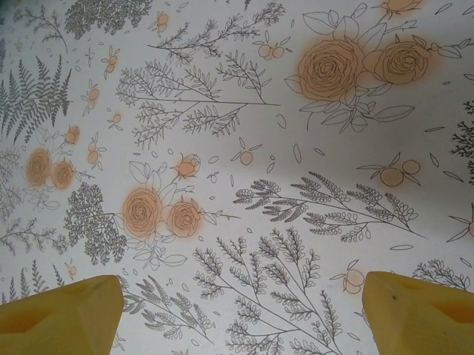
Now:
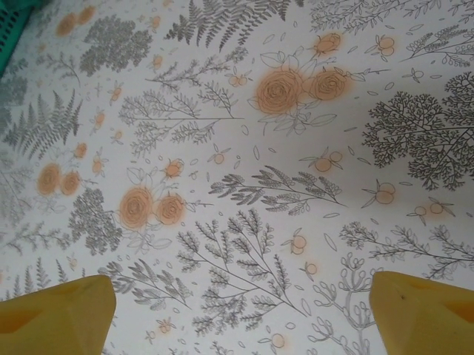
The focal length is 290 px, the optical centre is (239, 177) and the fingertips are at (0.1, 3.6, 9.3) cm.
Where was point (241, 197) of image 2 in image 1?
[276, 212]
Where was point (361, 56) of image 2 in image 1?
[457, 20]
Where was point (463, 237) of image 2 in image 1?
out of view
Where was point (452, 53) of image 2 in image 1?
out of view
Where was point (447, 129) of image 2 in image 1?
out of view
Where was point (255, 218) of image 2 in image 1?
[295, 241]
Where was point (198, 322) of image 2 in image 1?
out of view
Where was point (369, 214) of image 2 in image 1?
[459, 251]
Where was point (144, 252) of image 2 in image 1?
[153, 268]
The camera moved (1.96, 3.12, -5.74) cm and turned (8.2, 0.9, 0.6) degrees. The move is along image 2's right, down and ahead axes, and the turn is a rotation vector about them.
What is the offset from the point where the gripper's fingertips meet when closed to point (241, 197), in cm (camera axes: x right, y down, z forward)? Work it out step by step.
In image 1: (276, 212)
Lens distortion: small
With the camera's turn undone = (276, 212) rotated by (-8.2, -0.9, -0.6) degrees = (273, 255)
Disparity in y = 255 − 197 = 58 px
Pixels from centre = 255 − 177 = 78 px
Depth = (focal length × move down − pixels from centre × move ahead) ÷ disparity = (290 × 3.12 − 78 × (-5.74)) ÷ 58 = (904.8 − (-447.72)) ÷ 58 = 1352.52 ÷ 58 = 23.3 cm
Right of the camera = (x − centre x) × depth ÷ focal length = (241 − 239) × 23.3 ÷ 290 = 0.2 cm
Down from the camera = (y − centre y) × depth ÷ focal length = (197 − 177) × 23.3 ÷ 290 = 1.6 cm
From the fingertips = (right, down, depth) − fingertips = (0.2, 1.6, 23.3) − (0.1, 3.6, 9.3) = (0.1, -2.0, 14.0) cm
Between the fingers? no
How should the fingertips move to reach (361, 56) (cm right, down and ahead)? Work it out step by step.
In image 1: (457, 20)
Lens distortion: small
With the camera's turn undone = (457, 20) rotated by (-8.2, -0.9, -0.6) degrees = (435, 69)
Disparity in x = 435 − 361 = 74 px
Pixels from centre = 435 − 239 = 196 px
Depth = (focal length × move right − pixels from centre × move ahead) ÷ disparity = (290 × 1.96 − 196 × (-5.74)) ÷ 74 = (568.4 − (-1125.04)) ÷ 74 = 1693.44 ÷ 74 = 22.9 cm
Right of the camera ≈ 9.8 cm
Down from the camera ≈ -9.7 cm
From the fingertips = (right, down, depth) − fingertips = (9.8, -9.7, 22.9) − (0.1, 3.6, 9.3) = (9.7, -13.3, 13.6) cm
Between the fingers? no
